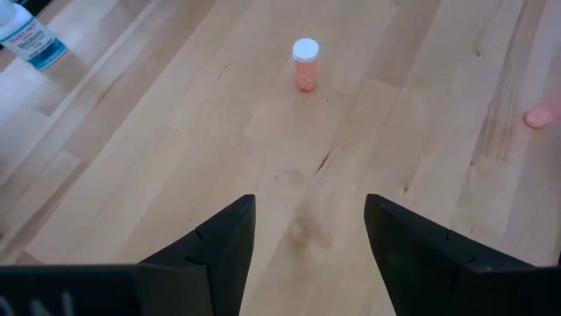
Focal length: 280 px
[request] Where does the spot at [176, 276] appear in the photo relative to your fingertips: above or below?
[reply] below
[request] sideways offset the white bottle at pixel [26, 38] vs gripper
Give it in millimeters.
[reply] 328 millimeters left
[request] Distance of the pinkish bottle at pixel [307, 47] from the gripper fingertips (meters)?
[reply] 0.221 meters
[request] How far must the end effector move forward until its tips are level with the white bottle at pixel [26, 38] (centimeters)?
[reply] 28.0 centimeters
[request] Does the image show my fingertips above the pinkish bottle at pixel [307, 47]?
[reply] no
